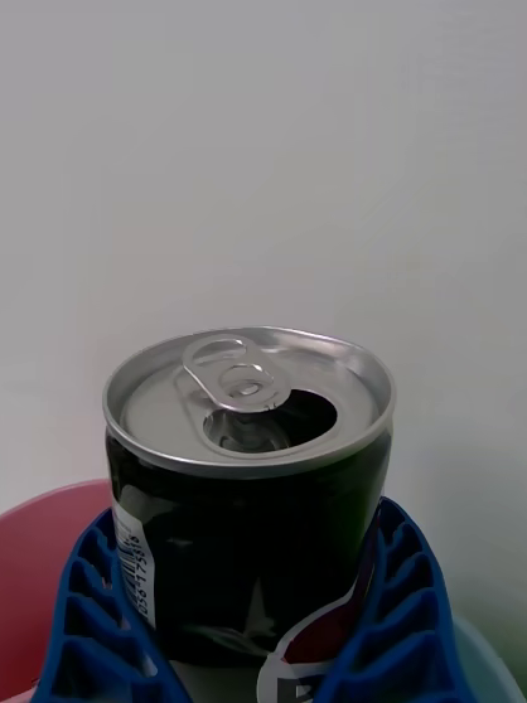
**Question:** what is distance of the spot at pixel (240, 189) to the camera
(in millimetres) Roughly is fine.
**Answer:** The camera is separated from the spot at pixel (240, 189) by 228 mm.

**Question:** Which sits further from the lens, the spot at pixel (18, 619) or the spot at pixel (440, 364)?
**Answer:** In terms of distance to the camera, between the spot at pixel (440, 364) and the spot at pixel (18, 619) the larger belongs to the spot at pixel (18, 619).

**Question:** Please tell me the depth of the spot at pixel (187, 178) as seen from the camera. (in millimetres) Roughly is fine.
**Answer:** From the lens, the spot at pixel (187, 178) is about 238 mm away.

